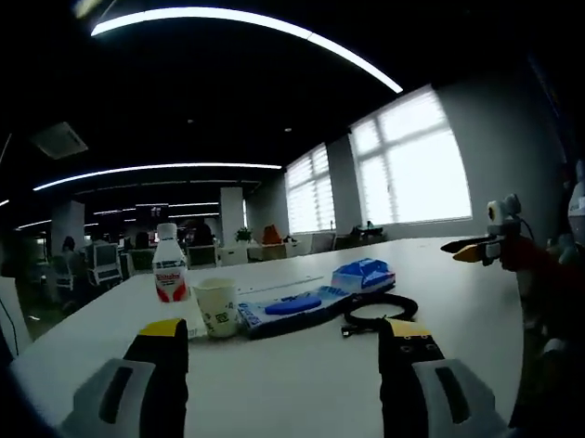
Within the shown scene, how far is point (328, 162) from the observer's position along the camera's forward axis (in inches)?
150.00

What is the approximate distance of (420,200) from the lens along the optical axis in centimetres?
213.8

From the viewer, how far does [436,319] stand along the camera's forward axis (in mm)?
207

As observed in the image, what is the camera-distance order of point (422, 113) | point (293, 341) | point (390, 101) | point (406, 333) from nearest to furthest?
1. point (406, 333)
2. point (293, 341)
3. point (422, 113)
4. point (390, 101)

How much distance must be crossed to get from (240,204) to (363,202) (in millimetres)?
3767

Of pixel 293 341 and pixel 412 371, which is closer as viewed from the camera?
pixel 412 371

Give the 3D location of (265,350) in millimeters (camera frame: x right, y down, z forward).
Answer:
(-35, 169, 212)

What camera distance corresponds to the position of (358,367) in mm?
156

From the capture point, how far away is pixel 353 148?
10.457ft

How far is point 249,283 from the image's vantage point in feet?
2.010

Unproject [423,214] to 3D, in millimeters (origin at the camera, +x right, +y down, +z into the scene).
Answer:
(1661, -80, 2094)

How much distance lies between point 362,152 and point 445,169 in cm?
149.9

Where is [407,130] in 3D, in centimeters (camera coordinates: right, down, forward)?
(157.8, -124.6, 218.5)

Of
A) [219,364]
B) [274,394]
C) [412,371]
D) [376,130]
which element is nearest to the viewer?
[412,371]

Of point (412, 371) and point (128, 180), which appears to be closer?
point (412, 371)

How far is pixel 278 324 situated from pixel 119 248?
10.662 ft

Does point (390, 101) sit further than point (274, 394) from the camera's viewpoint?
Yes

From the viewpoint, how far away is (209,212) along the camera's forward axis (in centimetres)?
547.0

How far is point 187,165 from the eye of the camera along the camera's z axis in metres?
3.764

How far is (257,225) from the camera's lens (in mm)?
5861

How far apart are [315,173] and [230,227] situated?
9.348 feet

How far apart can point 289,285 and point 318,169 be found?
3905 millimetres

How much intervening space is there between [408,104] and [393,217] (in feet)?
5.529
